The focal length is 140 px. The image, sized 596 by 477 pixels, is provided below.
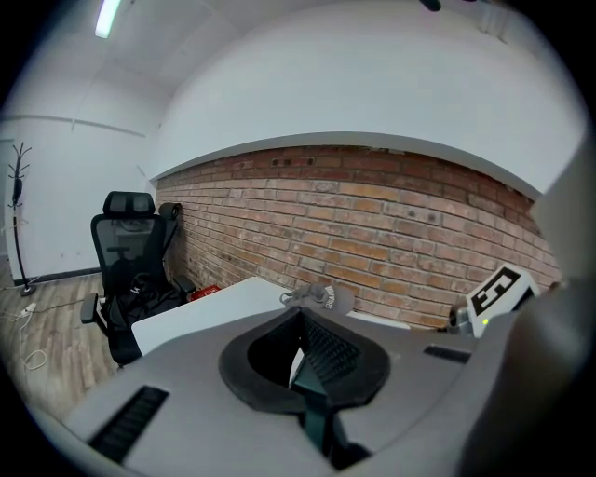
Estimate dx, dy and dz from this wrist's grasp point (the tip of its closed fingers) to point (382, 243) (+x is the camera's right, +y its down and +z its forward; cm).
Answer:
(32.2, -3.4, 39.2)

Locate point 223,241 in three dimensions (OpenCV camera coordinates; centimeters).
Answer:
(-49.3, 2.1, 87.6)

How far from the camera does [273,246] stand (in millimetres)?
710

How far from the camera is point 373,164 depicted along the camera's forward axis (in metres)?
0.488

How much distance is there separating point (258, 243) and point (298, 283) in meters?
0.303

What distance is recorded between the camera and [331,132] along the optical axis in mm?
422

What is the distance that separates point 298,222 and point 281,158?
0.341 m

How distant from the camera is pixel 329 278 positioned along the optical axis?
59.9 centimetres

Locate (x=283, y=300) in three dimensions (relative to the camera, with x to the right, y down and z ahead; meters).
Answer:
(-0.059, 0.258, 0.556)

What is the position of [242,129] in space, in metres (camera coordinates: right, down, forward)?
(-0.280, -0.557, 0.580)

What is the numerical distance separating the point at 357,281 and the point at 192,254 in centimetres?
131.7

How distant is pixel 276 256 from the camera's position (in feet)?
2.318

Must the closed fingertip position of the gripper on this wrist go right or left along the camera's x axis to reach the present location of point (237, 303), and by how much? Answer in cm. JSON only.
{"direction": "left", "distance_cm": 24.4}

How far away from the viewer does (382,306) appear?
0.509 meters

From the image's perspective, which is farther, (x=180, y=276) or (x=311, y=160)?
(x=180, y=276)

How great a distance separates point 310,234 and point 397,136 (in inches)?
19.54

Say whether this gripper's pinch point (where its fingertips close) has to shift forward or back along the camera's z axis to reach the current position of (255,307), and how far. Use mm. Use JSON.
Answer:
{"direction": "forward", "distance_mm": 388}

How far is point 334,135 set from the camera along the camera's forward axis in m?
0.434

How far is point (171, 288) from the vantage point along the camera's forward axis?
82.8cm

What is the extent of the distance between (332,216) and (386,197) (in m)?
0.227

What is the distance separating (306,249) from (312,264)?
0.238ft

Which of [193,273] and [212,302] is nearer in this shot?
[212,302]

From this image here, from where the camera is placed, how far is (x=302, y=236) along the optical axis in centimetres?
64.0

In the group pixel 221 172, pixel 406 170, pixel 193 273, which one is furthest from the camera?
pixel 193 273

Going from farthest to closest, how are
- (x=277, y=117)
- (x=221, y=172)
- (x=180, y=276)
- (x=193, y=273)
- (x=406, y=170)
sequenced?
(x=193, y=273) > (x=221, y=172) > (x=180, y=276) > (x=277, y=117) > (x=406, y=170)

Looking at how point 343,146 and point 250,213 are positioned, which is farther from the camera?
point 250,213

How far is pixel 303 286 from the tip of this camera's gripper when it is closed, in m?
0.526
